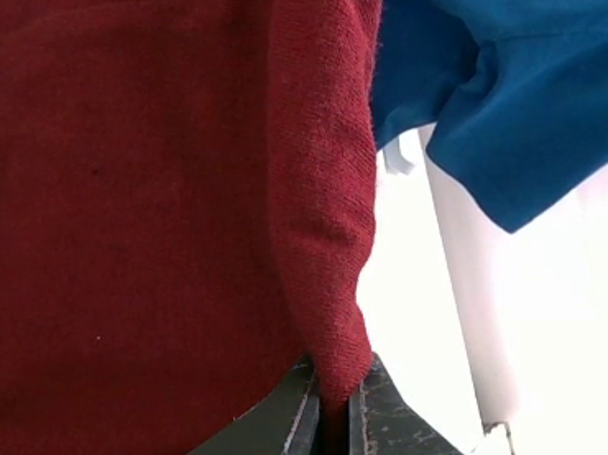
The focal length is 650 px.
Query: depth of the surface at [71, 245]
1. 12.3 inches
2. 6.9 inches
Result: 2. 6.9 inches
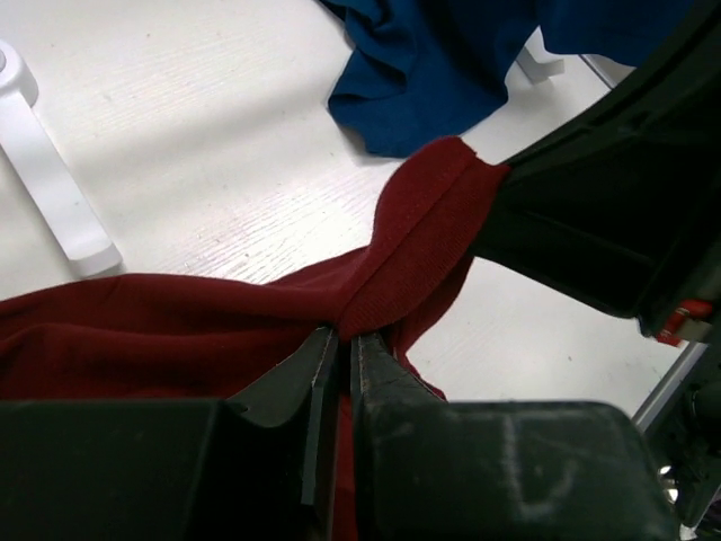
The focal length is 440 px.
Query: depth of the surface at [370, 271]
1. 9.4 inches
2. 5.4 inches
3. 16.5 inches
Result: 2. 5.4 inches
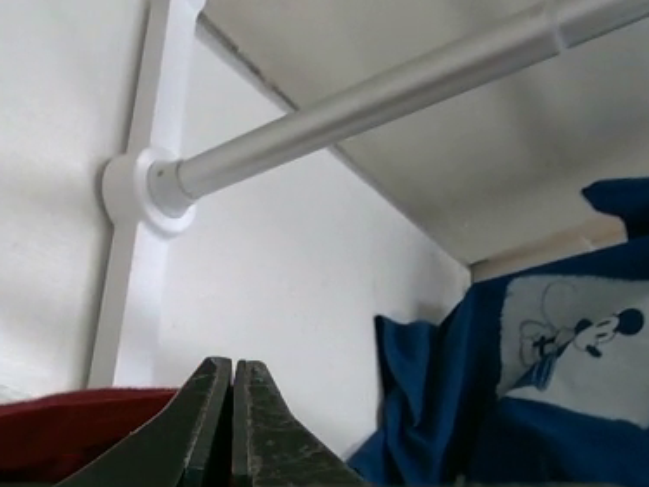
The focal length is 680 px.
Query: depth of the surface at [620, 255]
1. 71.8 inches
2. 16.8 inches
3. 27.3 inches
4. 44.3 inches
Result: 3. 27.3 inches
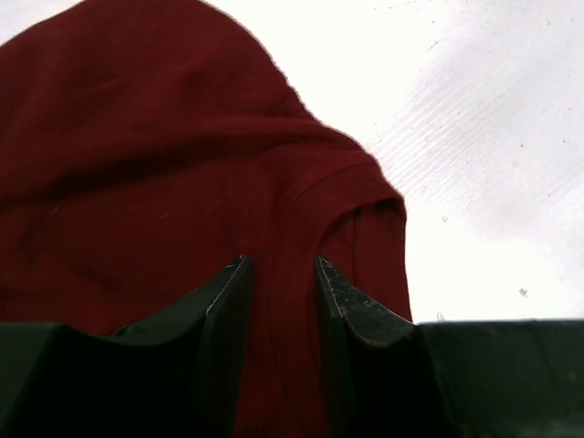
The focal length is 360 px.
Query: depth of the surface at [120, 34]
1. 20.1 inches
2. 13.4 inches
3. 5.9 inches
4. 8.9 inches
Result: 3. 5.9 inches
